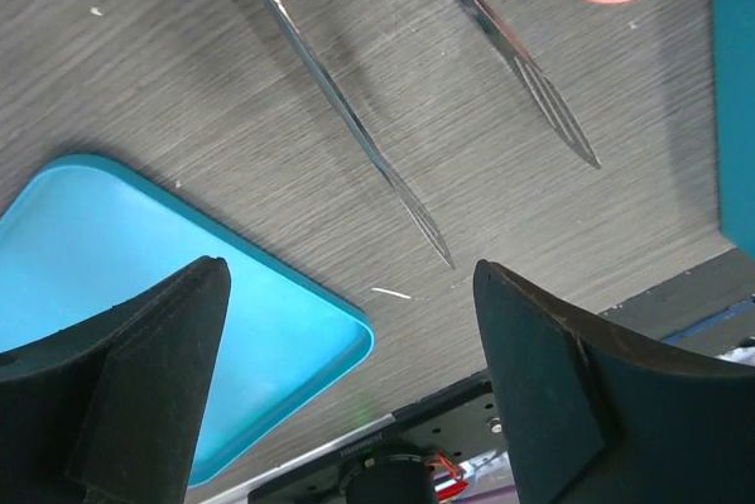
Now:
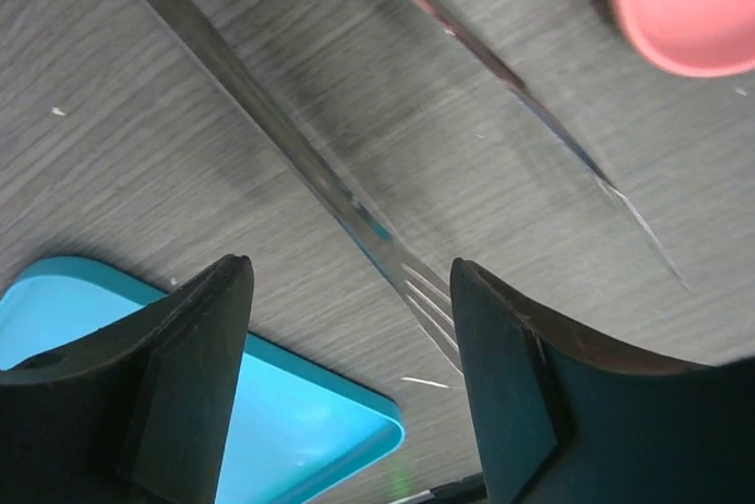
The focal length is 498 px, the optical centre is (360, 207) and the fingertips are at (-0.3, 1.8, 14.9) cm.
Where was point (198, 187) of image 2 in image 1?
[211, 89]
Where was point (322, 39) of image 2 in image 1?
out of view
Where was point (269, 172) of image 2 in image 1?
[272, 78]
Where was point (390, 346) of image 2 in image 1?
[363, 255]
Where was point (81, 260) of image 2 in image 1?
[97, 158]
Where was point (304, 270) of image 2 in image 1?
[294, 175]
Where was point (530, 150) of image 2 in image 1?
[481, 67]
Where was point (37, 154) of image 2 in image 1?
[72, 51]
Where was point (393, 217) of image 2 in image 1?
[371, 125]
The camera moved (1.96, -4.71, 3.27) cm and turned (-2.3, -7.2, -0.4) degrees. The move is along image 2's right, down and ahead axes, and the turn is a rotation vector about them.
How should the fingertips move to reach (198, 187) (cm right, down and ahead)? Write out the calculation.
Same point in image 1: (211, 89)
Lens distortion: small
With the camera's turn undone = (211, 89) rotated by (2.3, 7.2, 0.4) degrees = (277, 71)
Parallax in y = 71 − 187 = -116 px
Pixels from centre = 71 − 207 = -136 px
Depth = (focal length × move down − pixels from centre × move ahead) ÷ parallax = (498 × (-4.71) − (-136) × 3.27) ÷ (-116) = (-2345.58 − (-444.72)) ÷ (-116) = -1900.86 ÷ (-116) = 16.4 cm
Right of the camera = (x − centre x) × depth ÷ focal length = (198 − 360) × 16.4 ÷ 498 = -5.3 cm
Down from the camera = (y − centre y) × depth ÷ focal length = (187 − 207) × 16.4 ÷ 498 = -0.7 cm
Offset = (right, down, depth) − fingertips = (-5.3, -0.7, 16.4) − (-0.3, 1.8, 14.9) = (-5.0, -2.5, 1.5) cm
Between the fingers? no
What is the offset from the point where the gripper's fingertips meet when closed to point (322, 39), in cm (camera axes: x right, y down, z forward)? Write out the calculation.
Same point in image 1: out of view, so can't triangulate
Estimated depth ≈ 13.7 cm
Right of the camera = (x − centre x) × depth ÷ focal length = (322 − 360) × 13.7 ÷ 498 = -1.0 cm
Down from the camera = (y − centre y) × depth ÷ focal length = (39 − 207) × 13.7 ÷ 498 = -4.6 cm
Offset = (right, down, depth) − fingertips = (-1.0, -4.6, 13.7) − (-0.3, 1.8, 14.9) = (-0.7, -6.4, -1.2) cm
Between the fingers? no
